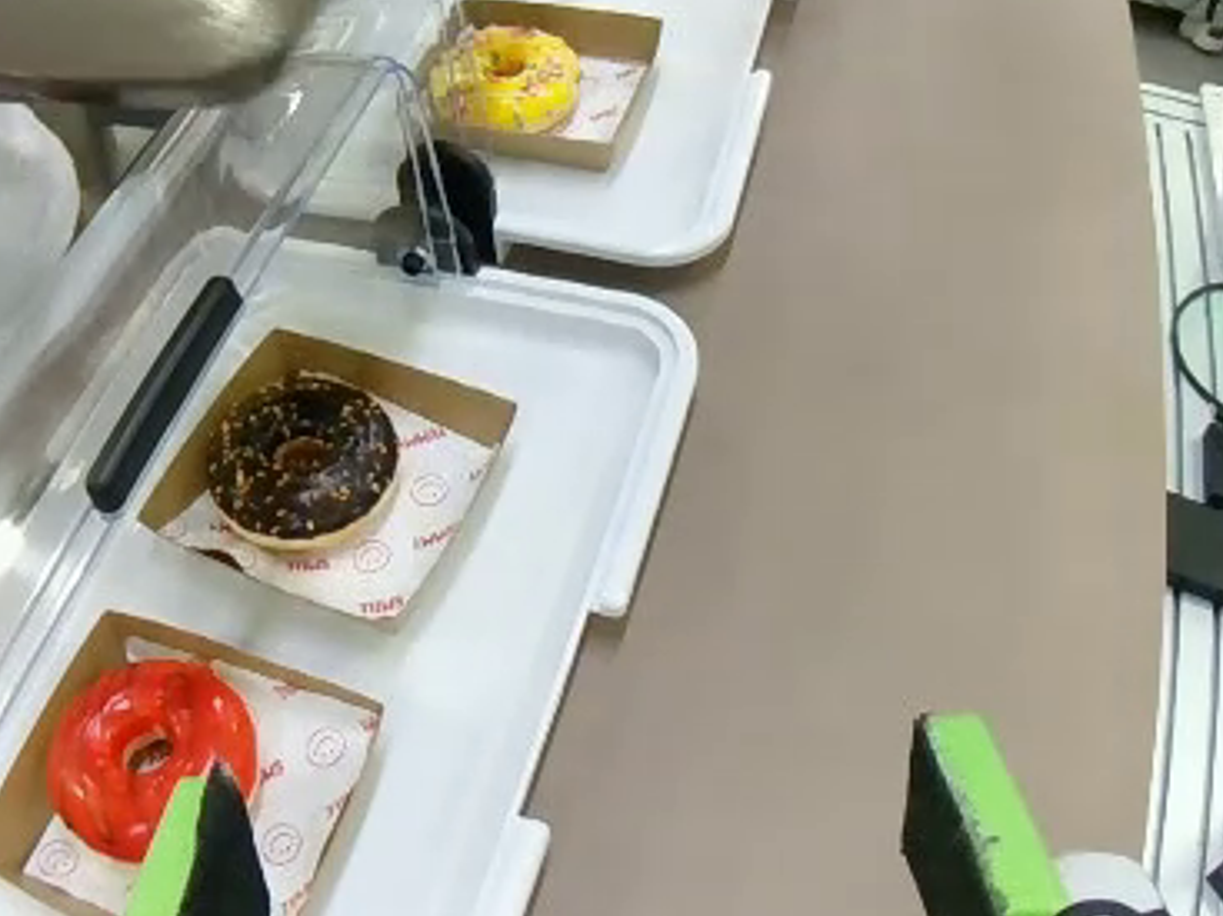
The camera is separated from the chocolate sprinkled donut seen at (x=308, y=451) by 57.2 cm.
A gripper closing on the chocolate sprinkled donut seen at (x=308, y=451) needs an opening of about 9.1 cm.
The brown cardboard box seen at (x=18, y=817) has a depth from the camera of 47.7 cm.
